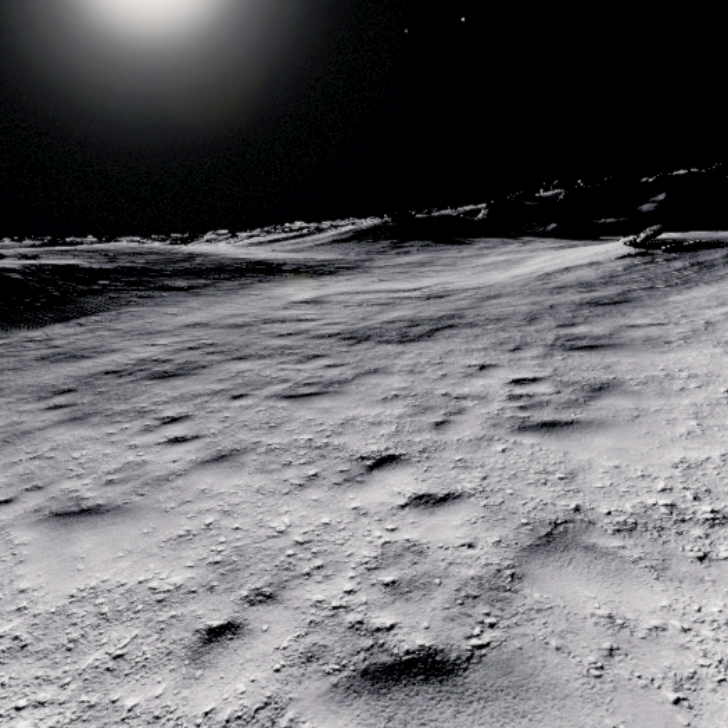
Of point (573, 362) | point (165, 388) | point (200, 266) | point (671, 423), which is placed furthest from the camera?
point (200, 266)

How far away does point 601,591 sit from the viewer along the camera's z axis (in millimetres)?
3193

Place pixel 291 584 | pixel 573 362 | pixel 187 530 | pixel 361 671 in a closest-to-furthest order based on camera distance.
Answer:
pixel 361 671
pixel 291 584
pixel 187 530
pixel 573 362

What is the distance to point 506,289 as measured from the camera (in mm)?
17091

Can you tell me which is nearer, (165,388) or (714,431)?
(714,431)

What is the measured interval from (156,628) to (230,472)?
2.45 metres

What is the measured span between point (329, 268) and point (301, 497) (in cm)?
2420

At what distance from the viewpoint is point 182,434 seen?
686cm

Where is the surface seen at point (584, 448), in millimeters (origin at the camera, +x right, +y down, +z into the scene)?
(2554, 996, 5330)

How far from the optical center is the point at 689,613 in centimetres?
296

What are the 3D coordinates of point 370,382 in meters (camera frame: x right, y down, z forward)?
(0.10, 0.36, 8.61)

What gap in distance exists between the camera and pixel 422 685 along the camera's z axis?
2.58 metres

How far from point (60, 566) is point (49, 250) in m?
34.0

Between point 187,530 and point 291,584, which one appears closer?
point 291,584

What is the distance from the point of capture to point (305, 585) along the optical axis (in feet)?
11.3

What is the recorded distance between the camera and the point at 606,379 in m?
7.52

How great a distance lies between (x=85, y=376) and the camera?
10.8 m

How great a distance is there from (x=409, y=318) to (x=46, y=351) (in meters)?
11.6

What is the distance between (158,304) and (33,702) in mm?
18923

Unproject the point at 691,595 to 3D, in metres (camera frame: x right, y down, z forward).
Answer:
(2.19, 1.57, 3.10)

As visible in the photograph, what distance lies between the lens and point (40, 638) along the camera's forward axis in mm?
3120

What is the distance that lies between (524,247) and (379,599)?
3231 cm

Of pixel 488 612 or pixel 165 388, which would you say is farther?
pixel 165 388
